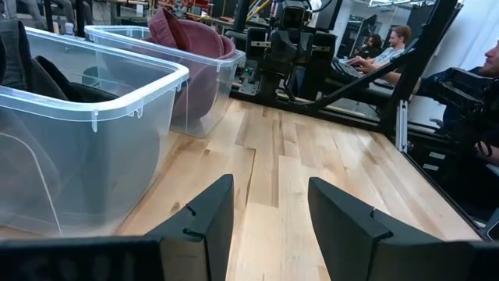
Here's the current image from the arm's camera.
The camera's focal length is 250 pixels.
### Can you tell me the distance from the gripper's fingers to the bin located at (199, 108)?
368 millimetres

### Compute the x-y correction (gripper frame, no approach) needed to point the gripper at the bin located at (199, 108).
left 104 millimetres, then down 42 millimetres

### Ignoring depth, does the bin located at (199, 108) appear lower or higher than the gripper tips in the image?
higher

